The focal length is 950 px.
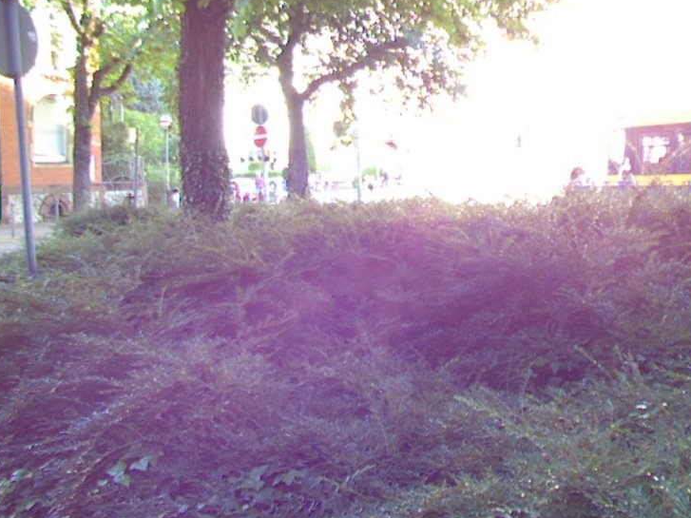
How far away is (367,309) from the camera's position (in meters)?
5.87

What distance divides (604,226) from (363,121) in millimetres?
18722

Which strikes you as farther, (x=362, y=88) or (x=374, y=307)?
(x=362, y=88)

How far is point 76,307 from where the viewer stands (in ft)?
17.1

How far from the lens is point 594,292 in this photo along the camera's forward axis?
5.08m

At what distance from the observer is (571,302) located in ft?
16.1

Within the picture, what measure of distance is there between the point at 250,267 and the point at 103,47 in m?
27.0

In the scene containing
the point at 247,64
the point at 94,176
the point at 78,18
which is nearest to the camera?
the point at 247,64

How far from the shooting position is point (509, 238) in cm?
541

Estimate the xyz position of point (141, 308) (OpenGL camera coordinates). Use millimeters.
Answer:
(-1125, -259, -5511)

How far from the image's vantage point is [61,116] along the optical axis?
3614 cm

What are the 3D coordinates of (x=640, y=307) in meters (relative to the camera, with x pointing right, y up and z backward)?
(1.56, -0.25, -4.93)

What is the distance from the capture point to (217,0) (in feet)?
44.9

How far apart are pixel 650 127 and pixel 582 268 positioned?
86.3ft

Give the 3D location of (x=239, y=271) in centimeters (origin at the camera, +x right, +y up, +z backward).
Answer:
(-57, -6, -535)

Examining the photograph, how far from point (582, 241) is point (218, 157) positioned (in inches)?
358

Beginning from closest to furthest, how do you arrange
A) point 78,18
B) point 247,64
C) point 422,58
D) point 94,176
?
point 422,58 → point 247,64 → point 78,18 → point 94,176

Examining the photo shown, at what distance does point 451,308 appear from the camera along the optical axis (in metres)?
5.88

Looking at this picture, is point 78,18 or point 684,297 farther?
point 78,18

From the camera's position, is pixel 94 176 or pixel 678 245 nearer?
pixel 678 245

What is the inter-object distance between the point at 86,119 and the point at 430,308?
28.7 meters

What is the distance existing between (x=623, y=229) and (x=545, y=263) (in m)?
1.27

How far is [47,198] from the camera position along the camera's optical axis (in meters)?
35.5
